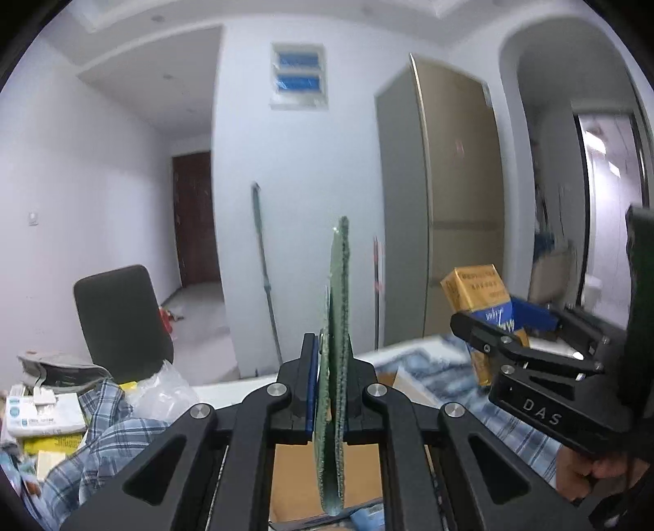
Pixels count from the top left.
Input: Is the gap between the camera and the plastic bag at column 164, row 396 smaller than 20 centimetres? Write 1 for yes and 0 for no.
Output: 0
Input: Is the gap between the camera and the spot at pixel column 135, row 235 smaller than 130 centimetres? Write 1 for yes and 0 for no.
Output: 0
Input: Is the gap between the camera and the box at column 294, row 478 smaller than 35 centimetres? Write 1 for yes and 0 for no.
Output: 1
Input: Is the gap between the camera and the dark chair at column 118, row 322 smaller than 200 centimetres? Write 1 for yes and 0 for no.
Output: 1
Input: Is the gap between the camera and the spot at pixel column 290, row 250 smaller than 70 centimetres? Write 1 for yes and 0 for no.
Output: 0
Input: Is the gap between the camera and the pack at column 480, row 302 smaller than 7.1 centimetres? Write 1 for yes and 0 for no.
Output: 0
